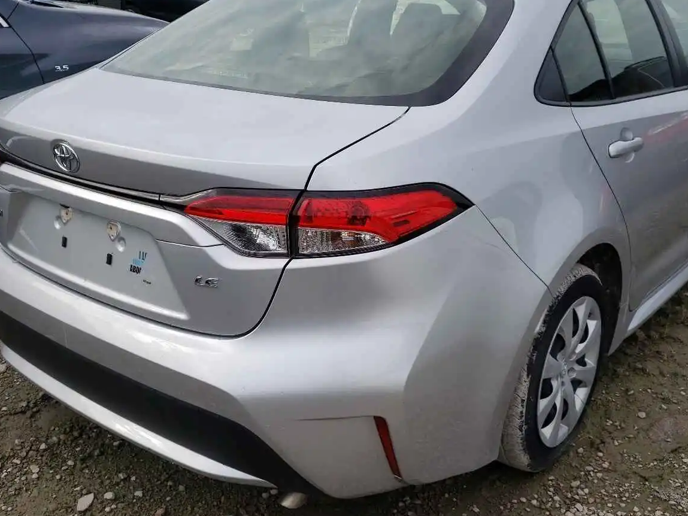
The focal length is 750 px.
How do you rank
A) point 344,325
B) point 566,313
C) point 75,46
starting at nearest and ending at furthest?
point 344,325, point 566,313, point 75,46

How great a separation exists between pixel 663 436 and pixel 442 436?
116 centimetres

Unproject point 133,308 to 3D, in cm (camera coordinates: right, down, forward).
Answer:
(-52, 13, 189)

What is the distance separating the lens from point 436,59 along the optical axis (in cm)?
208

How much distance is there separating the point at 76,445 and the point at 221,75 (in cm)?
133

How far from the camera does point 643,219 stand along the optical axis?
2.55m

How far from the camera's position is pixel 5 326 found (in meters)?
2.29

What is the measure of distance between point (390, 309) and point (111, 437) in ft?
4.55

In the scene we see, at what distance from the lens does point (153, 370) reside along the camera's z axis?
1.83 metres

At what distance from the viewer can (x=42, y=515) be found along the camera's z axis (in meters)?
2.27

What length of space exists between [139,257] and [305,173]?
50cm

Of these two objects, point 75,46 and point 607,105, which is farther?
point 75,46

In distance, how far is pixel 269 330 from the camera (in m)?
1.72

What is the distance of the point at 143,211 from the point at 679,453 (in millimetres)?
1932

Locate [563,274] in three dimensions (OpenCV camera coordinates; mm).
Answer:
(604, 45, 2057)

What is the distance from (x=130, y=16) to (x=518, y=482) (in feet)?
11.6

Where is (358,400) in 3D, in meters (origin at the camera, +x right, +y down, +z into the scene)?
(0.03, 0.32, 1.71)

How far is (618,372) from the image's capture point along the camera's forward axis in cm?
305

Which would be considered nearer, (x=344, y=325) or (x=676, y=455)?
(x=344, y=325)

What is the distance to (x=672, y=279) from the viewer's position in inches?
121

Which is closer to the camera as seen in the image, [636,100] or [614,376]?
[636,100]

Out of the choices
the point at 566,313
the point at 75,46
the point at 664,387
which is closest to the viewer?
the point at 566,313

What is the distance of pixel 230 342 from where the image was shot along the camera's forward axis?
5.76 feet
